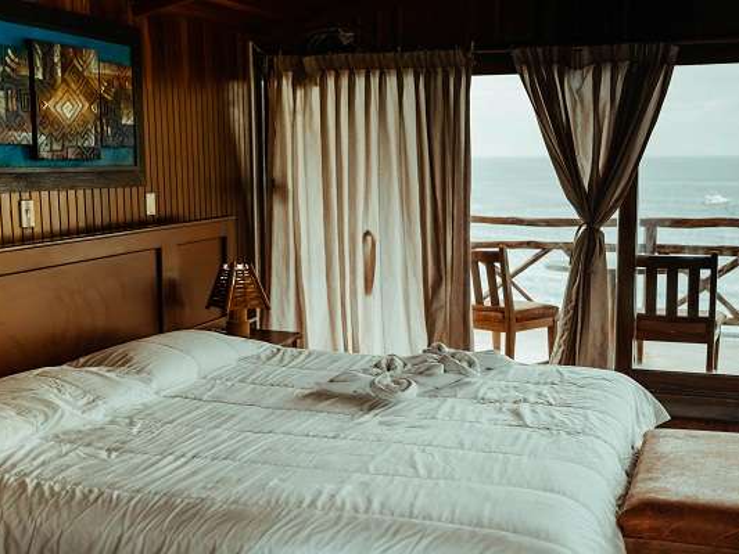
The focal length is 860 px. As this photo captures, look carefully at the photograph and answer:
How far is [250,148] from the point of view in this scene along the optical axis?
5062 mm

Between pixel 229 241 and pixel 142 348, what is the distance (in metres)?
1.47

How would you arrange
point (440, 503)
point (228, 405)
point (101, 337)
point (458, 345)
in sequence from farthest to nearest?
point (458, 345), point (101, 337), point (228, 405), point (440, 503)

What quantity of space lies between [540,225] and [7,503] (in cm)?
336

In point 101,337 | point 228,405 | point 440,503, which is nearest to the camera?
point 440,503

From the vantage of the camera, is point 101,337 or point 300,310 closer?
point 101,337

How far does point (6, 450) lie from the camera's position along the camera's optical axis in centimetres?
247

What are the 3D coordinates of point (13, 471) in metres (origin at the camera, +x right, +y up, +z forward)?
(-0.98, -0.53, 2.35)

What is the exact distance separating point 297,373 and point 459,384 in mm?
678

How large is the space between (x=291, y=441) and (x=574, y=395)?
3.35 feet

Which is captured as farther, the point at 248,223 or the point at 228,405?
the point at 248,223

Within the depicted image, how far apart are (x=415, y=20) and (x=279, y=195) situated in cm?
127

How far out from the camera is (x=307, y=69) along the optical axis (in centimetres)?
488

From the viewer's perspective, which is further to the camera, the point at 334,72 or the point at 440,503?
the point at 334,72

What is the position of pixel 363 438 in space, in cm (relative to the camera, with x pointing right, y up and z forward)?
(-2, -48, 257)

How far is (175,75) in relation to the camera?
423cm

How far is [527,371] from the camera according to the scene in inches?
130

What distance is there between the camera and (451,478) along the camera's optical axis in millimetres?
2233

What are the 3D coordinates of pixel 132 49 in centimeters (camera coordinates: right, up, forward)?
(-106, 102, 383)

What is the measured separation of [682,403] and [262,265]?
252cm

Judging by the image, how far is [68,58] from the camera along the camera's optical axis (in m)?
3.40

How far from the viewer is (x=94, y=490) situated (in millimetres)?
2224

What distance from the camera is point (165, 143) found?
4.17 metres
